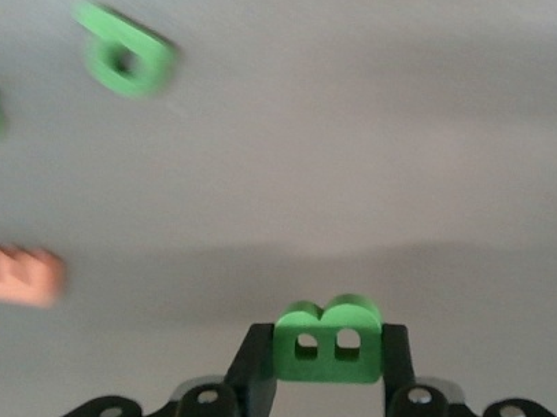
- the green letter real width: 0.03 metres
